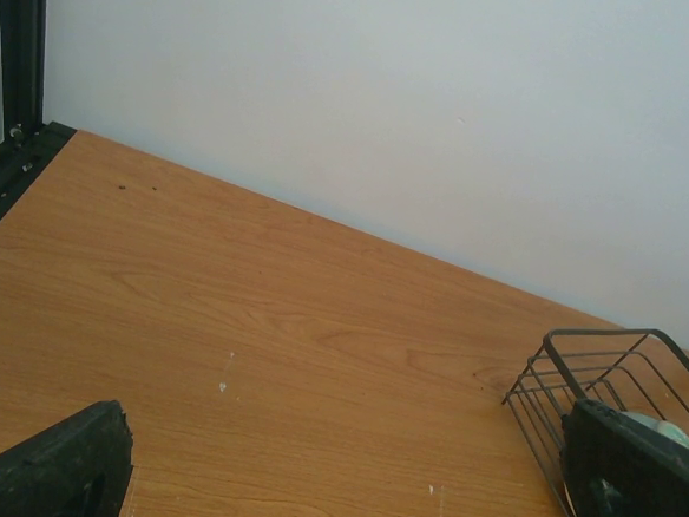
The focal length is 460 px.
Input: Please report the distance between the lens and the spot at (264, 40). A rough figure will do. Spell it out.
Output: forty-nine centimetres
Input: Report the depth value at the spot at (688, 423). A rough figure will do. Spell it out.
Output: sixty-eight centimetres
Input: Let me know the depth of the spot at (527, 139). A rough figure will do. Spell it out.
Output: fifty-seven centimetres
